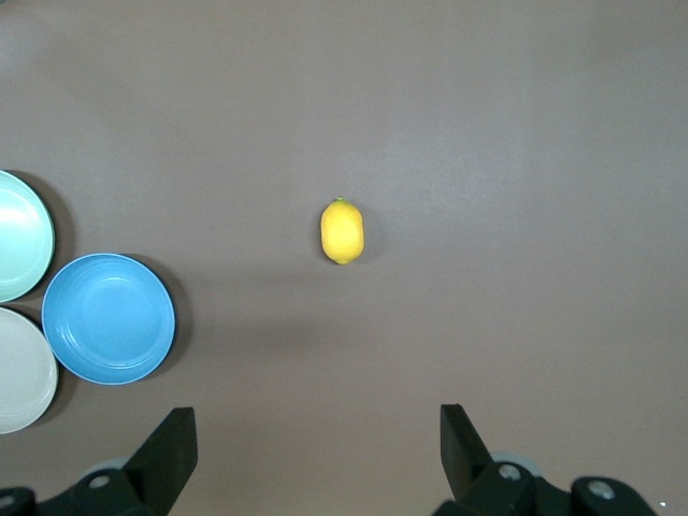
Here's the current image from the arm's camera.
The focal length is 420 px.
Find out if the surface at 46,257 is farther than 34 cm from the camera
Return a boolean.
true
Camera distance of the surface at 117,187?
around 60.7 cm
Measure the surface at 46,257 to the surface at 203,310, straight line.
around 23.7 cm
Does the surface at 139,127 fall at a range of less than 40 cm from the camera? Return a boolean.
false
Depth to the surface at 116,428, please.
around 64.8 cm
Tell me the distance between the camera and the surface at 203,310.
around 62.4 cm
